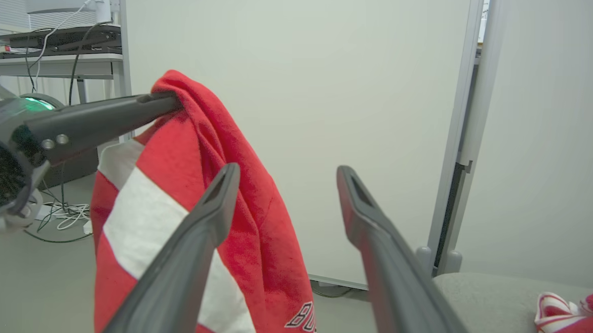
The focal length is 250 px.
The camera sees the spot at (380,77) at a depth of 0.626 meters.
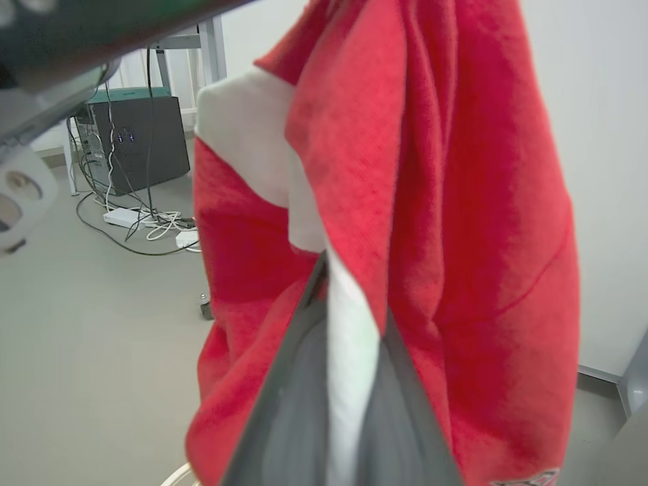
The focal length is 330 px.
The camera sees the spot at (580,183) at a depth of 0.513 meters.
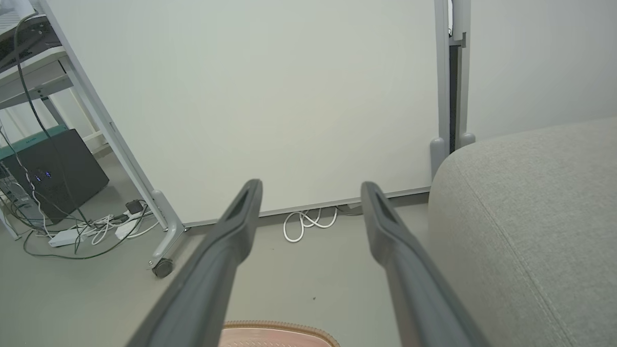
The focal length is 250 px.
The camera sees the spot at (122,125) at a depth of 0.796 meters.
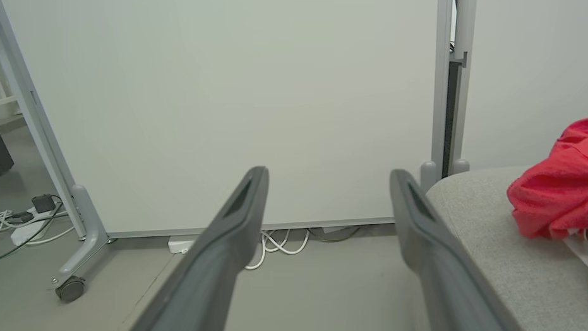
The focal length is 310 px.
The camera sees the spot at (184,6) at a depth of 0.674 meters.
